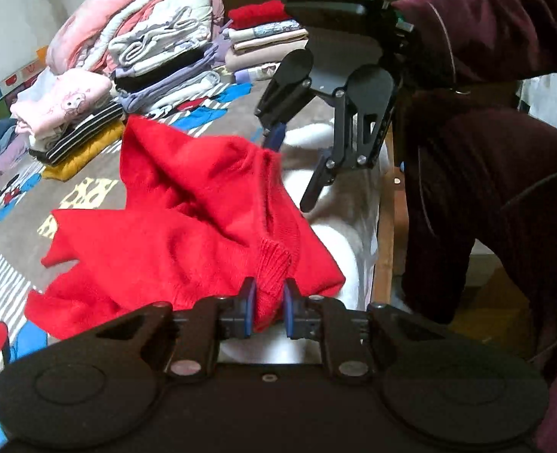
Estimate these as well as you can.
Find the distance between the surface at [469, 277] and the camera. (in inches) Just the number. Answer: 25.1
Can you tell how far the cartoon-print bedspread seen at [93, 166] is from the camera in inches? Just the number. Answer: 17.9
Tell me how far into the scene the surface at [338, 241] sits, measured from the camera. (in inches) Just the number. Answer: 9.9
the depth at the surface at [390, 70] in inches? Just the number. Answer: 7.6
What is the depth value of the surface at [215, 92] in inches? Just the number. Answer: 22.4
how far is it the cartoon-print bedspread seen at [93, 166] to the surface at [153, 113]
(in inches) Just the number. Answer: 7.9
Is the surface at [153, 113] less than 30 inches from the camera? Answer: Yes.
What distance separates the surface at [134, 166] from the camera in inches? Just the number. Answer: 10.9
